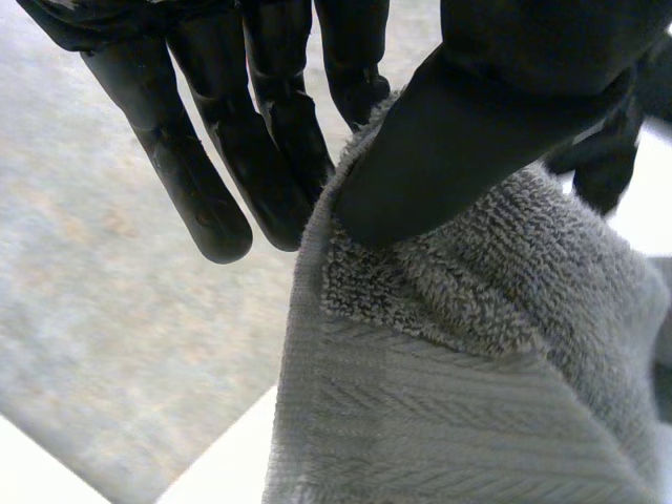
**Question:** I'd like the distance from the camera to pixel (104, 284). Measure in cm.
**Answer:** 68.0cm.

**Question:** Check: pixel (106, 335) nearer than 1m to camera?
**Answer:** Yes.

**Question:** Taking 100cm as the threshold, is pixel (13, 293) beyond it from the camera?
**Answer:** No.

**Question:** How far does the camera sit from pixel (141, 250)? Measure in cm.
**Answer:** 69.6cm.

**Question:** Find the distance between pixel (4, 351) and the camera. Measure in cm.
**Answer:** 63.8cm.

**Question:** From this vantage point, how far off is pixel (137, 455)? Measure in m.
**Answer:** 0.706m.

